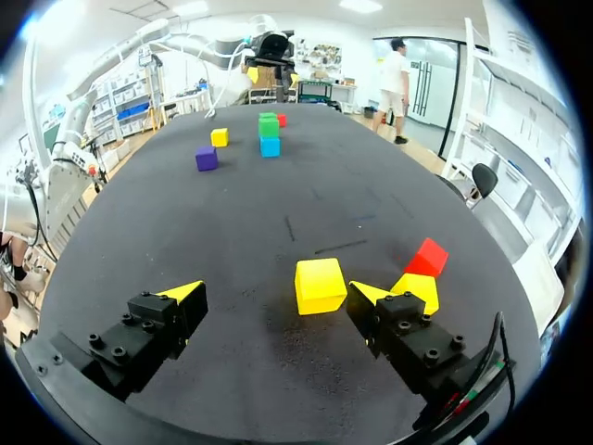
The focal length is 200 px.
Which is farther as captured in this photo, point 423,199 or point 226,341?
point 423,199

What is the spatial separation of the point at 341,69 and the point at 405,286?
520.5cm

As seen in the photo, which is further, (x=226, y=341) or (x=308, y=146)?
(x=308, y=146)

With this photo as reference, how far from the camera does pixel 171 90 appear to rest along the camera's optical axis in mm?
3116

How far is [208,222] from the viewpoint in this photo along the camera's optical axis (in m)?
0.201

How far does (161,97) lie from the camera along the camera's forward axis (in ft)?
10.355

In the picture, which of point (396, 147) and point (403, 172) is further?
point (396, 147)

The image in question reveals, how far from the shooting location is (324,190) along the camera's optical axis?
0.825 feet

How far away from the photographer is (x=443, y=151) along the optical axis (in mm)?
2536

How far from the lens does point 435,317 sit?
11.5cm

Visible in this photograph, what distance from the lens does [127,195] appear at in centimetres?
24.3

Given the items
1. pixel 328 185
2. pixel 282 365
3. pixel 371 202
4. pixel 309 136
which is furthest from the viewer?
pixel 309 136

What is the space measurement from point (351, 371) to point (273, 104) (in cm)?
86.4

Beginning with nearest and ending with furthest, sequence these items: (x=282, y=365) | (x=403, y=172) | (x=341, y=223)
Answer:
(x=282, y=365) → (x=341, y=223) → (x=403, y=172)

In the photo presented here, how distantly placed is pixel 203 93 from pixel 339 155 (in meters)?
2.484

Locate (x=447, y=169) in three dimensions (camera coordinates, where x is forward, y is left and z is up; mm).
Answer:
(1080, -1265, 358)

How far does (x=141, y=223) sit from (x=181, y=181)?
0.098 meters

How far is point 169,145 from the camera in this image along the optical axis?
15.66 inches

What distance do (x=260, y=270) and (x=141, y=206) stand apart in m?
0.198

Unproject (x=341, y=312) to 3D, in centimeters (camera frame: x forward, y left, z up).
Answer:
(13.0, -4.4, -7.3)

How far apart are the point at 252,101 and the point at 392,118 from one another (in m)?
3.185

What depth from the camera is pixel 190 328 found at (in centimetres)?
7.8

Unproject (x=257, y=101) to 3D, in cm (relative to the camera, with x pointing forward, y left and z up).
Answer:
(339.4, 52.3, 226.5)
